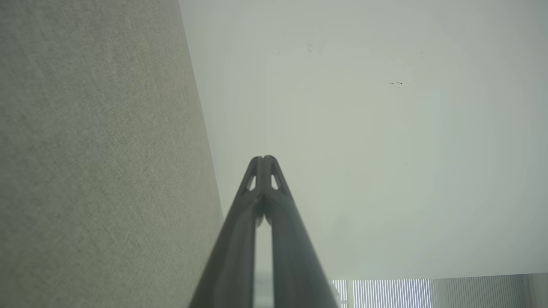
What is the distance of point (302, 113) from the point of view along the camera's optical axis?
25.43 inches

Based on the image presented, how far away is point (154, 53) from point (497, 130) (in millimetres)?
883

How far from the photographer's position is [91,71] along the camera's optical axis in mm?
157

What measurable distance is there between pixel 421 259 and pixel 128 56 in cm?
120.3

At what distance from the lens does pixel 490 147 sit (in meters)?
0.625

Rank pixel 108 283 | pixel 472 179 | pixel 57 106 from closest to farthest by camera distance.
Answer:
1. pixel 57 106
2. pixel 108 283
3. pixel 472 179

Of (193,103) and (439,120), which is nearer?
(193,103)

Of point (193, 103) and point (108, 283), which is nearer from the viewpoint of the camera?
point (108, 283)

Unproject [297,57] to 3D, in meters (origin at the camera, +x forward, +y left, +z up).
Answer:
(0.563, -0.064, 0.239)

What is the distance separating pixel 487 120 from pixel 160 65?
2.733ft

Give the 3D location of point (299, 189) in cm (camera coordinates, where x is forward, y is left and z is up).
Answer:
(79.3, -9.9, -16.3)

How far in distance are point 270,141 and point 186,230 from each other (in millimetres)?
429

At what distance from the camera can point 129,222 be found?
0.646 ft

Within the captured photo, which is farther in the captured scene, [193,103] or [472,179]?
[472,179]

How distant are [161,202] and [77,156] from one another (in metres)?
0.122

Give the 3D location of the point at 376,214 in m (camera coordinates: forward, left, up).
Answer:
(0.771, -0.381, -0.255)

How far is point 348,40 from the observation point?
533 millimetres

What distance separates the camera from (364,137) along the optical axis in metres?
0.636

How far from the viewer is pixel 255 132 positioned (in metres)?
0.688

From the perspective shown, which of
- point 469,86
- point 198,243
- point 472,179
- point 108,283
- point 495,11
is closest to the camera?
point 108,283

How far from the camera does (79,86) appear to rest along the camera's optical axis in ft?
0.482

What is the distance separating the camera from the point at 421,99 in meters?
0.573

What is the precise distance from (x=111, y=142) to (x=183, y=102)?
164mm
